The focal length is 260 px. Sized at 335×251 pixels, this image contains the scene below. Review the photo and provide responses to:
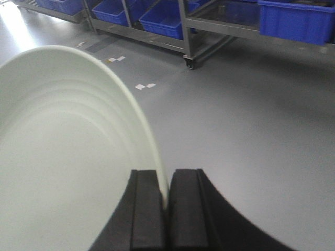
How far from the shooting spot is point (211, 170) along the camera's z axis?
129.9 cm

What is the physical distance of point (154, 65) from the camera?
2122 millimetres

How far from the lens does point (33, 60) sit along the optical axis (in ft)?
0.561

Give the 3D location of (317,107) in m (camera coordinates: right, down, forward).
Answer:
(0.845, -0.056, 1.464)

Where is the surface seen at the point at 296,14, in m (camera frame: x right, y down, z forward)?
(0.623, -0.496, 1.258)

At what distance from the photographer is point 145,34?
2147 millimetres

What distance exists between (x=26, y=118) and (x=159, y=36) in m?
1.964

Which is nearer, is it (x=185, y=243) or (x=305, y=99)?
(x=185, y=243)

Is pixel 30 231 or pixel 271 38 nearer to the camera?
pixel 30 231

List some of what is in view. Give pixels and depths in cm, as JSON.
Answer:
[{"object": "plate", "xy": [57, 151], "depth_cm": 17.8}, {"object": "rack castor", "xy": [189, 64], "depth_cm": 196.0}]

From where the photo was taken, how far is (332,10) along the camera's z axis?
1137mm

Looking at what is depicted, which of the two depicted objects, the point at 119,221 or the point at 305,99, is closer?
the point at 119,221

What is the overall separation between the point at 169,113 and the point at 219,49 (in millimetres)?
822

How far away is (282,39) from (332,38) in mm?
228

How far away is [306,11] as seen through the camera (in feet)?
4.001

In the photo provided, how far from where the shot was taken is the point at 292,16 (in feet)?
4.187

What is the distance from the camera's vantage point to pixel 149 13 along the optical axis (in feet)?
6.947

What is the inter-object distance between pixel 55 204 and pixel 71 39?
108.75 inches
